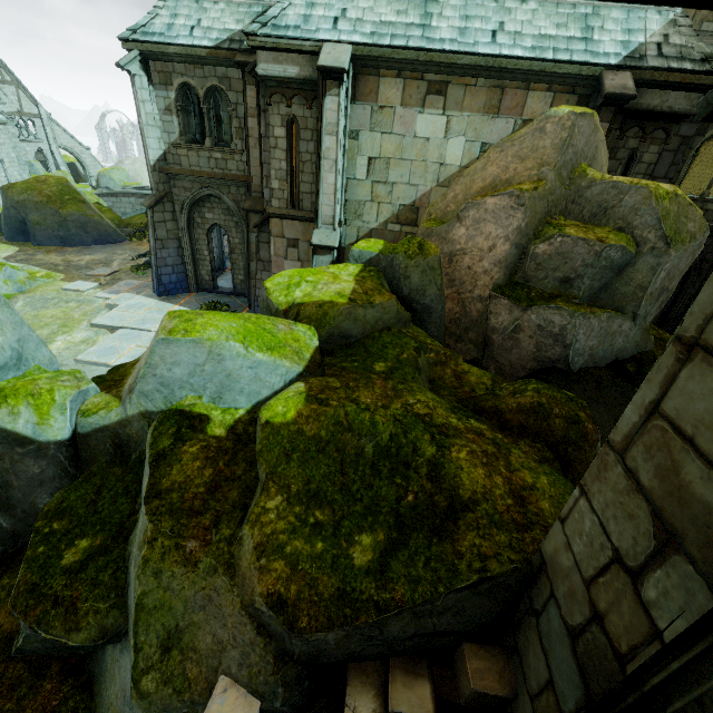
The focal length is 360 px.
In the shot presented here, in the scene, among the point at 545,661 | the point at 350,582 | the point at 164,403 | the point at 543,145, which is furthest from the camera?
the point at 543,145

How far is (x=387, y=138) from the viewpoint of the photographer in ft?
33.5

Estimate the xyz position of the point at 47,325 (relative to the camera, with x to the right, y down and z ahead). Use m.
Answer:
(-11.10, -1.10, 12.80)

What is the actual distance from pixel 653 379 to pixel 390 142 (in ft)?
34.6

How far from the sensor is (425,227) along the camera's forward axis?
905cm

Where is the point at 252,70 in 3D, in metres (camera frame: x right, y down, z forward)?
(-2.96, -8.12, 10.13)

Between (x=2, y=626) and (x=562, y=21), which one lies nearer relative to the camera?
(x=2, y=626)

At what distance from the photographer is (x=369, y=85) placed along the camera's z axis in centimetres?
963

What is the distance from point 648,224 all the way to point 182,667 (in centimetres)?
1021

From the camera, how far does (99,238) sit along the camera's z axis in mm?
21938

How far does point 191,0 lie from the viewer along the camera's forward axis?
11328mm

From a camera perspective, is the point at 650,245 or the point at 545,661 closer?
the point at 545,661

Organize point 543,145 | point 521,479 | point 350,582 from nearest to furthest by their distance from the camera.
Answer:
1. point 350,582
2. point 521,479
3. point 543,145

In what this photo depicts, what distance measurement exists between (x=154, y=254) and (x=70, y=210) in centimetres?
1216

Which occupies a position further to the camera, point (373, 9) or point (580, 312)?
point (373, 9)

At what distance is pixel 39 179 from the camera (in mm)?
21531

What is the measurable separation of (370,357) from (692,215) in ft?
25.5

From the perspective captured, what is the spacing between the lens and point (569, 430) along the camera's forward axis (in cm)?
473

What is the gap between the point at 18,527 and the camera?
4418 millimetres

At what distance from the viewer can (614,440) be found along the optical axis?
2.00m

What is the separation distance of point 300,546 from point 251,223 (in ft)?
42.1

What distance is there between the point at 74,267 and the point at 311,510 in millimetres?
21489

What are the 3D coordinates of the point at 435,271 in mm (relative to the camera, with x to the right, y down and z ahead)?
(1706, -1851, 7742)
